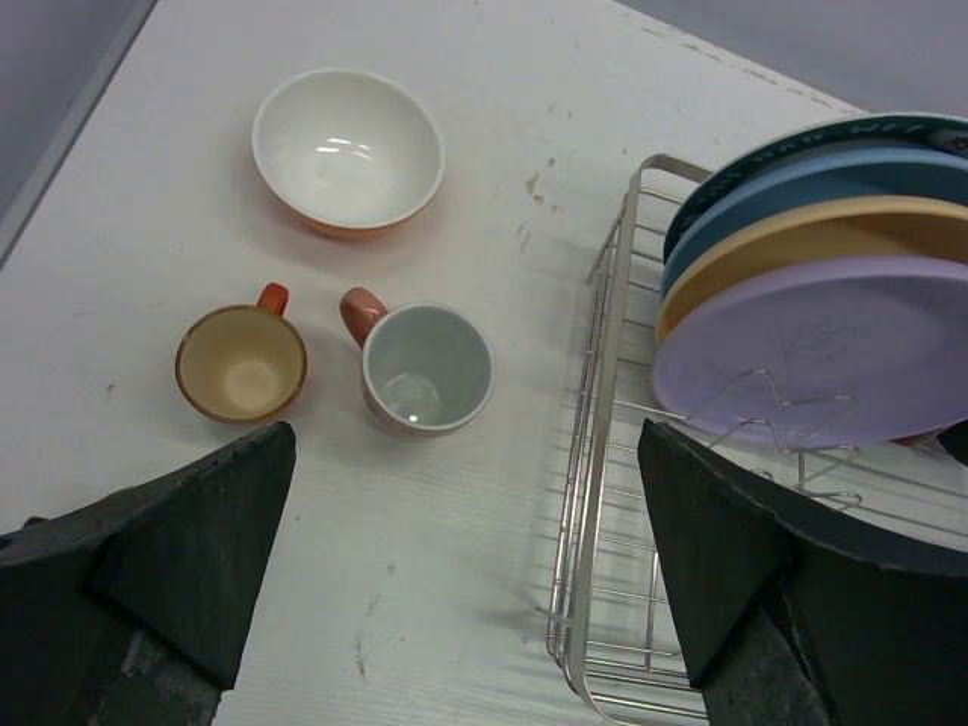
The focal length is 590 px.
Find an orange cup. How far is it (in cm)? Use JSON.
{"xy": [244, 365], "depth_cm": 35.1}
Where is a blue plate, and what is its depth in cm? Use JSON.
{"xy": [787, 185], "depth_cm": 29.5}
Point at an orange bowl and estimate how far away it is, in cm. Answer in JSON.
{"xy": [350, 148], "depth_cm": 40.0}
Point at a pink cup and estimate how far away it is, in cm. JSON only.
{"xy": [427, 368], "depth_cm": 36.8}
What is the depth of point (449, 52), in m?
0.473
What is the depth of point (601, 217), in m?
0.464
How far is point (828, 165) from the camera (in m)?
0.284
